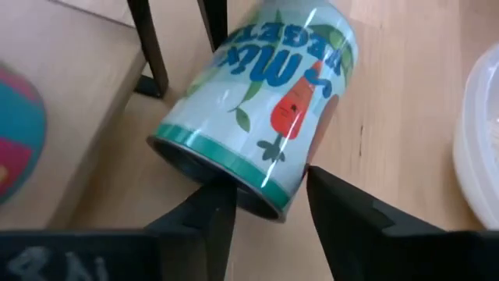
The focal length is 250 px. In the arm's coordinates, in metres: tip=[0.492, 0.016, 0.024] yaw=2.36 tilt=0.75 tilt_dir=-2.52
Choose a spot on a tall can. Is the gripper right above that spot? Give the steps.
Tall can: pixel (238, 129)
Where the gripper would land: (272, 181)
Offset right in the image ≈ -0.018 m
Offset up in the image ≈ 0.010 m
Image right, in the arm's axes = (cos(yaw), sin(yaw)) = (cos(2.36), sin(2.36)) = (-0.710, 0.704)
Image up, in the arm's axes = (-sin(yaw), cos(yaw)) = (-0.704, -0.710)
Move = offset right × image right + offset up × image up = -0.018 × (-0.710, 0.704) + 0.010 × (-0.704, -0.710) = (0.006, -0.020) m
New position = tip + move = (0.492, 0.016) + (0.006, -0.020) = (0.498, -0.004) m
Length of the move = √(0.006² + (-0.020)²) = 0.021 m
Lined up (within 0.02 m)? 0.021 ≥ 0.02, so no
